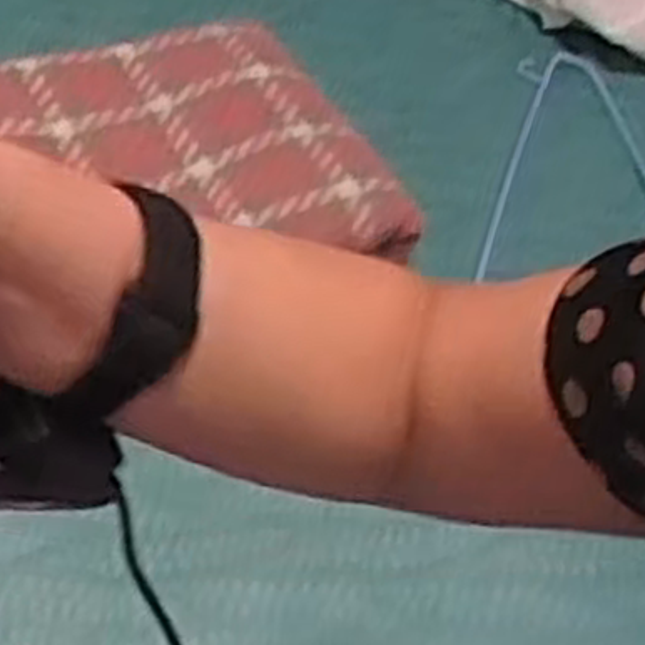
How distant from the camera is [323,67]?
111.9 centimetres

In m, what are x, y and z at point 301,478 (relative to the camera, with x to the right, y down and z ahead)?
(-0.007, 0.053, 0.445)

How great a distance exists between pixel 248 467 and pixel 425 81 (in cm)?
76.3

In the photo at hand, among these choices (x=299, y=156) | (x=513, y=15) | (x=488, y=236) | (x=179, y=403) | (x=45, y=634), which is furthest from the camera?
(x=513, y=15)

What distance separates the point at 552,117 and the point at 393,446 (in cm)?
72.6

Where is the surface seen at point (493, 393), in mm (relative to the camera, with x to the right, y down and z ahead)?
(53, 22, 410)

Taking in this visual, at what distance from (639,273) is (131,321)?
142mm

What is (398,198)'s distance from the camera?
0.803m

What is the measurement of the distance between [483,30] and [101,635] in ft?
2.401

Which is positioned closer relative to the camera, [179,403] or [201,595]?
[179,403]

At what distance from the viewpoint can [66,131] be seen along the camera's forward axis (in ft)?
2.769

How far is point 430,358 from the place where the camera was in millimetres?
418

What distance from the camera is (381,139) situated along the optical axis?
3.519 ft

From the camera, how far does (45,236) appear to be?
1.142 ft

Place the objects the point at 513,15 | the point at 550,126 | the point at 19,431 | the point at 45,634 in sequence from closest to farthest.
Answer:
1. the point at 19,431
2. the point at 45,634
3. the point at 550,126
4. the point at 513,15

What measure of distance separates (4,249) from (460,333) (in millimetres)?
149

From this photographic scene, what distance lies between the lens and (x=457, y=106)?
3.668 ft

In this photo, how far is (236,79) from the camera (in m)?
0.877

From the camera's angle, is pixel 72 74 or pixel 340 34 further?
pixel 340 34

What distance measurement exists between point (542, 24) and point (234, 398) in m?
0.894

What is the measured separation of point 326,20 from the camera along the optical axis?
3.912ft

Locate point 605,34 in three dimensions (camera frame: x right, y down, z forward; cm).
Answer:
(25.0, -25.5, 116.1)

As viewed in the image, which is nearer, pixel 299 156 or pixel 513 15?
pixel 299 156
